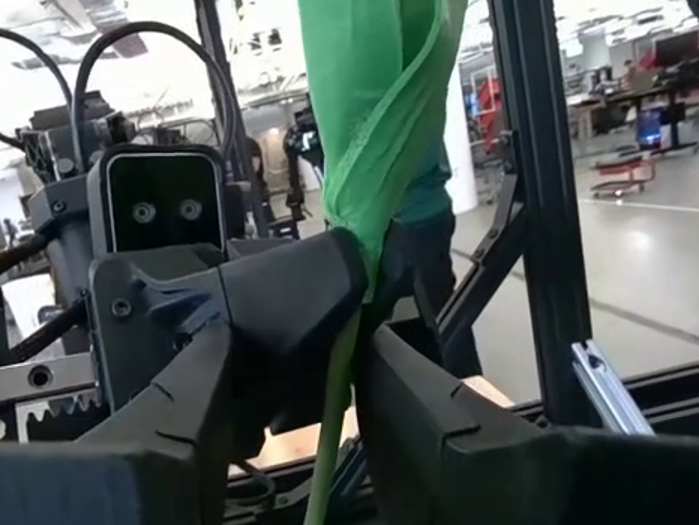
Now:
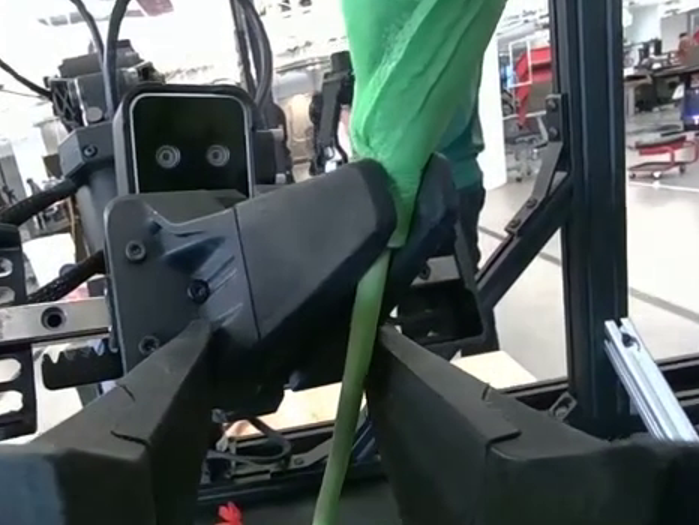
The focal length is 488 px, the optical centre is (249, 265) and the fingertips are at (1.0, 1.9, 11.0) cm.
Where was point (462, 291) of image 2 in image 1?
[425, 329]
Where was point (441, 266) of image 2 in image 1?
[404, 306]
